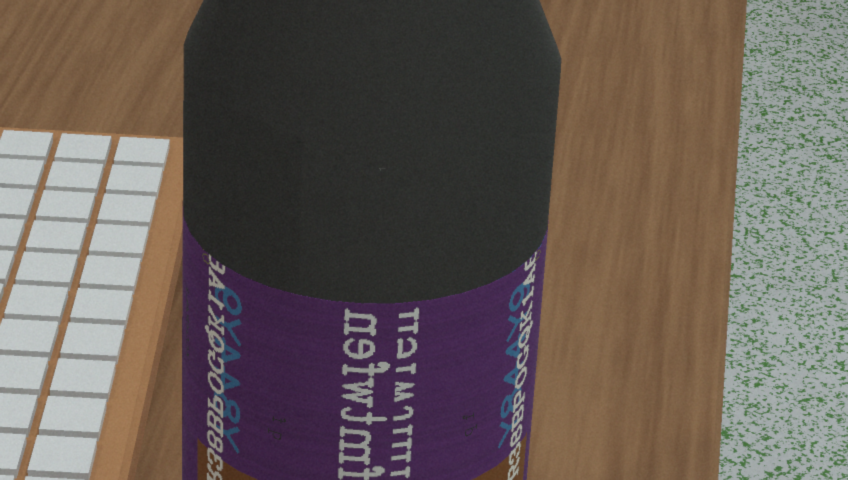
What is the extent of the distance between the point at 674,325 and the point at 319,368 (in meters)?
0.29

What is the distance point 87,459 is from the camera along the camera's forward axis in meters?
0.68

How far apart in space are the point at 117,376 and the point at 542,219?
23.1 centimetres

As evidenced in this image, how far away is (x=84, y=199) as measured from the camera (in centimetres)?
80.0

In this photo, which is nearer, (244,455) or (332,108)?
(332,108)

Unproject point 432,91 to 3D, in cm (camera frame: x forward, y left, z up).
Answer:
(48.5, -0.2, 2.8)

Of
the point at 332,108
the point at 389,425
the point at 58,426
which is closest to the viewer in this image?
the point at 332,108

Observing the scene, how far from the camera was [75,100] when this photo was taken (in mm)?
894

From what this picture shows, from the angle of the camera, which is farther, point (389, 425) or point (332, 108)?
point (389, 425)

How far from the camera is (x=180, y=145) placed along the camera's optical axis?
33.06 inches

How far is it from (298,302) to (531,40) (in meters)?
0.07

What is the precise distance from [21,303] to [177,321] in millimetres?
51

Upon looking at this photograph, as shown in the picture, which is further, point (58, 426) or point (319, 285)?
point (58, 426)

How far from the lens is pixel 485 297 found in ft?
1.68

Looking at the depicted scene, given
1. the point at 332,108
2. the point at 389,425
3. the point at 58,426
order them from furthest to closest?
the point at 58,426
the point at 389,425
the point at 332,108

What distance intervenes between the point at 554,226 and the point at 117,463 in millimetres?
205

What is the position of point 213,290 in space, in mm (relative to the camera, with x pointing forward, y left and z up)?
(518, 42, -10)

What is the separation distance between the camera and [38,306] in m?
0.74

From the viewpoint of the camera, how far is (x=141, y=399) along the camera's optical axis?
0.71 metres

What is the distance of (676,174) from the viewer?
0.87 m

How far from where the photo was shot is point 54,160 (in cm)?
82.7

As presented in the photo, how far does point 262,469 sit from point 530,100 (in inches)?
3.79

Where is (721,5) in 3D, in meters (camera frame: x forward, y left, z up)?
(0.988, -0.114, 0.090)
